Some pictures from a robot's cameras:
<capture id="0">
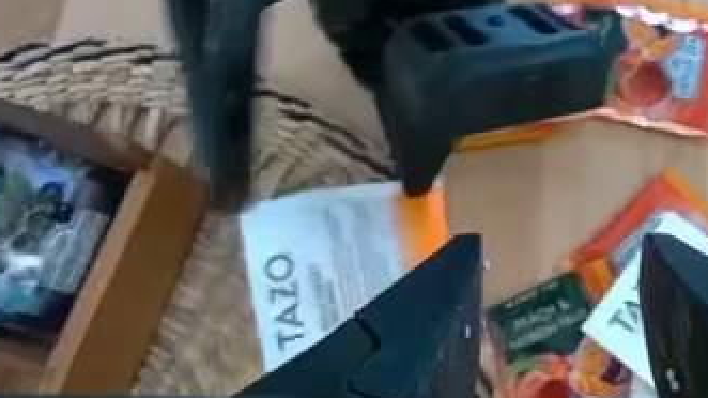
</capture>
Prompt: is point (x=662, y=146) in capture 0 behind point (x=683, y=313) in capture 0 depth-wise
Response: yes

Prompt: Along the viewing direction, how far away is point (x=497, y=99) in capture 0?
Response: 17.2 cm

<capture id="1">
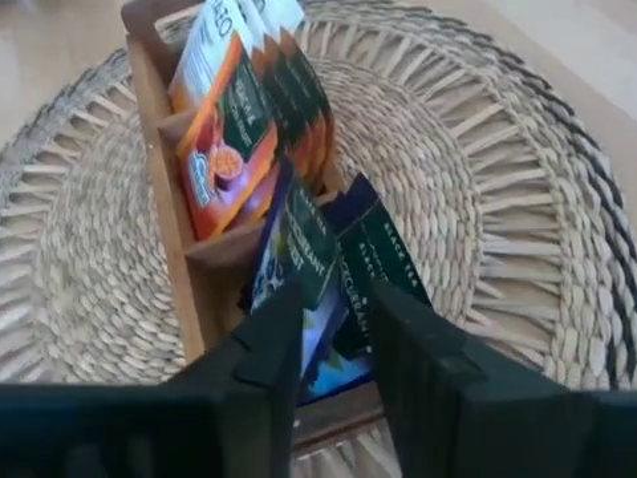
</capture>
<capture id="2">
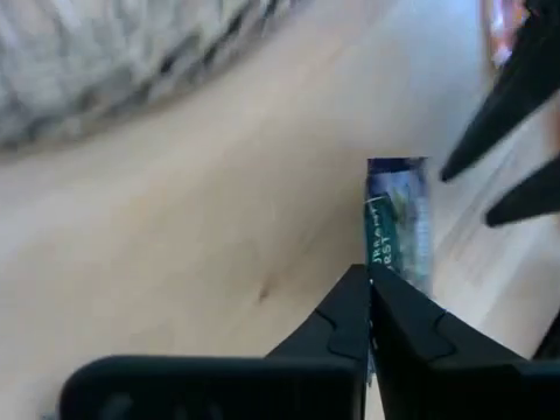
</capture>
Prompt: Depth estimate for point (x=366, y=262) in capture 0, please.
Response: 29.0 cm

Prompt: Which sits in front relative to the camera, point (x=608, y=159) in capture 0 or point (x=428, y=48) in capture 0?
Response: point (x=428, y=48) in capture 0

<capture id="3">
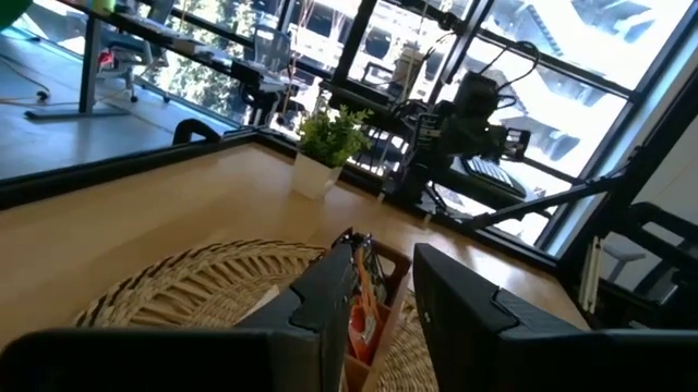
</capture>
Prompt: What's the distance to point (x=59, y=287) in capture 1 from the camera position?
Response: 24.2 cm

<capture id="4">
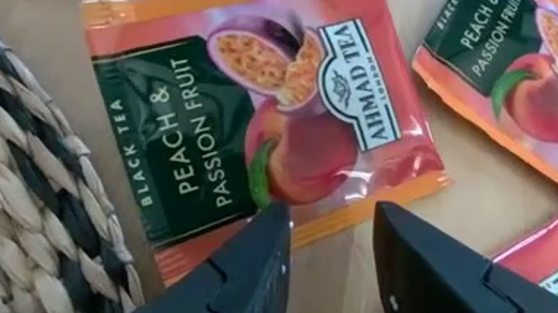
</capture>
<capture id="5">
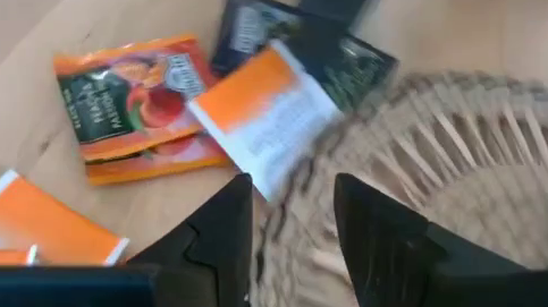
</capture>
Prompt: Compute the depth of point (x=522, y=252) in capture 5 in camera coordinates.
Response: 20.5 cm

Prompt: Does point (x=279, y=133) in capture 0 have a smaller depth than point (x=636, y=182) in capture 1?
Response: no

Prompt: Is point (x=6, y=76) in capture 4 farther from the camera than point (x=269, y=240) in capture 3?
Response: no

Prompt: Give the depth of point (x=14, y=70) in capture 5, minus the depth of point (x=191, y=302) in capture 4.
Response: 10.5 cm

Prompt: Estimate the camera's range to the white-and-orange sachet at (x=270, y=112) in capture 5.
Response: 19.1 cm

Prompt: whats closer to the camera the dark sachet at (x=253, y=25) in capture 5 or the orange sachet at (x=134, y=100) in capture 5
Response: the orange sachet

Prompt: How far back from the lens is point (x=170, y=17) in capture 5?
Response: 20.4 cm

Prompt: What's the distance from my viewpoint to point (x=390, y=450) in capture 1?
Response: 18.5 cm

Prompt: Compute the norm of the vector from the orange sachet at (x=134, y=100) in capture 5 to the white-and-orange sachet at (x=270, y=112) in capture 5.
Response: 6.8 cm

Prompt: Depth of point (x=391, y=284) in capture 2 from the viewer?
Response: 8.6 cm

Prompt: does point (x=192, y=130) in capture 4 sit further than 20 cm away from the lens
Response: no

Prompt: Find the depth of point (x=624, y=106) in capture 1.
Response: 25.3 cm

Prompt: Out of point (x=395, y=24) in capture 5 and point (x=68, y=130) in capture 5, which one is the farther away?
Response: point (x=395, y=24) in capture 5

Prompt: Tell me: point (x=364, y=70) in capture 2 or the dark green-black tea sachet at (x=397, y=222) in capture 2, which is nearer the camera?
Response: the dark green-black tea sachet at (x=397, y=222) in capture 2

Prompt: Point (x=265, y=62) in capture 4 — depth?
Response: 11.0 cm

